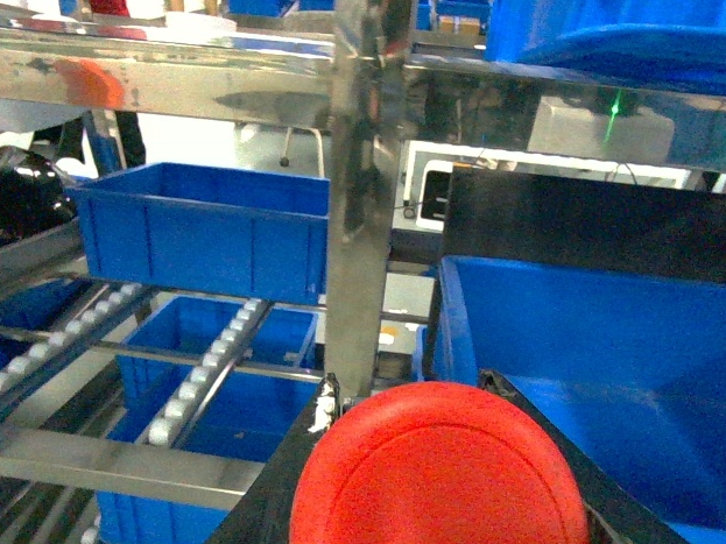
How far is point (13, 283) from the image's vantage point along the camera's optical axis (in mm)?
896

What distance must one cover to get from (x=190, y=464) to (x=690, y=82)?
20.17 inches

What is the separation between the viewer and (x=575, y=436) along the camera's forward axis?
21.69 inches

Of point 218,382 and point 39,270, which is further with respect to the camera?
point 39,270

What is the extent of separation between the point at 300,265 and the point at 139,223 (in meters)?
0.285

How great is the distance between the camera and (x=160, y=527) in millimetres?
754

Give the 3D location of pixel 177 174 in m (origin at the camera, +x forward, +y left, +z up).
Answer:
(1.081, 0.421, 0.223)

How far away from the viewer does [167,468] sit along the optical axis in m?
0.475

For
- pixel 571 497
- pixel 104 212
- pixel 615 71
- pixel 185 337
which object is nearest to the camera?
pixel 571 497

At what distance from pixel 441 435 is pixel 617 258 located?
591 mm

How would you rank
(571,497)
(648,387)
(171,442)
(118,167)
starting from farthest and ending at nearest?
(118,167)
(648,387)
(171,442)
(571,497)

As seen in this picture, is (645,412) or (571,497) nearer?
(571,497)

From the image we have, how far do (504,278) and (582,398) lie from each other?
196mm

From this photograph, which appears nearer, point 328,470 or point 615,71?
point 328,470

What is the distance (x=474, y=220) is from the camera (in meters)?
0.569

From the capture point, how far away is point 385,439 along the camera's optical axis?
0.061 m

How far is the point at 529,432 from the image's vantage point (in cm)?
6.6

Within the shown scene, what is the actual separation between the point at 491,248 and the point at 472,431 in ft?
1.764

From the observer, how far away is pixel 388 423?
62mm

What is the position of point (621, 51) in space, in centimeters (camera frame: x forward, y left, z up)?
(23.5, -13.0, 11.1)

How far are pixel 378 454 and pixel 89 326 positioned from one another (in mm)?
807

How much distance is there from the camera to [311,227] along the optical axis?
30.89 inches

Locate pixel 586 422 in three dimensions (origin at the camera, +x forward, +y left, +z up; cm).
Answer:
(57.1, -27.6, -18.6)
